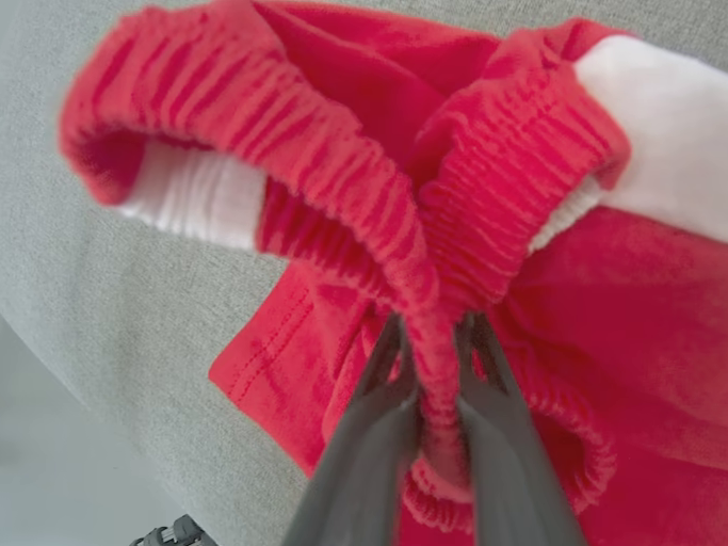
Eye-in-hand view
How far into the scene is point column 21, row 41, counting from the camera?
38.4 centimetres.
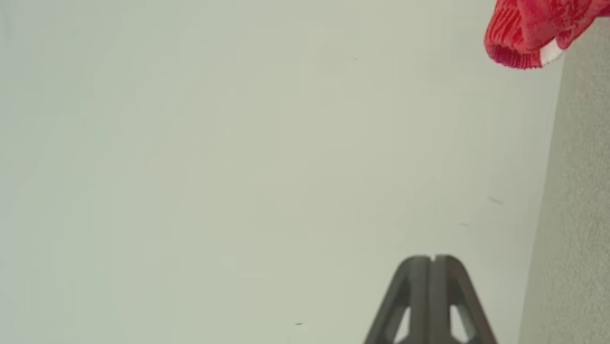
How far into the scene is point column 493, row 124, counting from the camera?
55.8 centimetres.
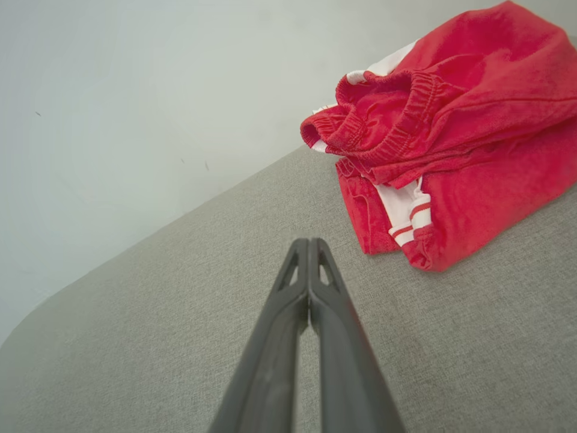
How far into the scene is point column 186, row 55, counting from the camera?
50.5 centimetres.
